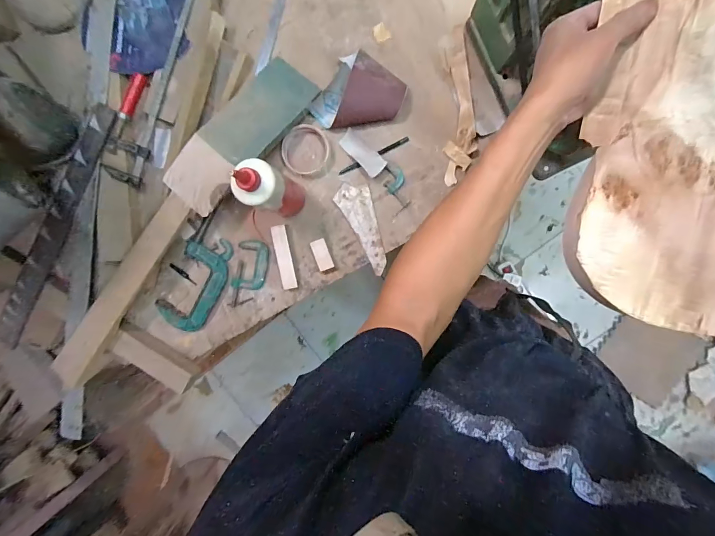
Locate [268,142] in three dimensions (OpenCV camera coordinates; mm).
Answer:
(-156, -221, 628)

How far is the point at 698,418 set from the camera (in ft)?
4.295

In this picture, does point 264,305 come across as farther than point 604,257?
Yes

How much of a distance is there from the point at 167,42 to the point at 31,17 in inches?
11.98

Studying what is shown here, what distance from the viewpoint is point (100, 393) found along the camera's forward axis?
1308 millimetres

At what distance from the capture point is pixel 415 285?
343 mm

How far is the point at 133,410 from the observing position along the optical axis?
1.395m

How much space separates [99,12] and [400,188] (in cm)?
64.4

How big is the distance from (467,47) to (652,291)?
49.8cm

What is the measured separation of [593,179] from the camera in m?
0.341

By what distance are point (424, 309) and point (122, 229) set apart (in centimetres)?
63.0

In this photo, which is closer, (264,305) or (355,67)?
(355,67)

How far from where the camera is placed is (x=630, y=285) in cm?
34.0

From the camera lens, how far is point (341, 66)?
0.610 meters

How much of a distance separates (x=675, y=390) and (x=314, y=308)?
4.484 feet

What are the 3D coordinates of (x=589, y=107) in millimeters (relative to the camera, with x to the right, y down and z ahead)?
(235, -162, 360)

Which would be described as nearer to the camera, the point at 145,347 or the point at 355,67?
the point at 355,67

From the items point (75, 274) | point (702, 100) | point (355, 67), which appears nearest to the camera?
point (702, 100)

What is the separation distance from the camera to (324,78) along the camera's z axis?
2.117 ft

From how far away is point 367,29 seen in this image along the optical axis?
2.119ft

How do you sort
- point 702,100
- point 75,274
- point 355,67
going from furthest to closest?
point 75,274 → point 355,67 → point 702,100

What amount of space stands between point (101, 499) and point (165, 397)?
1.293ft

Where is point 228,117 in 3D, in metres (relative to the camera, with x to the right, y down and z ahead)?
(-0.229, -0.269, 0.636)
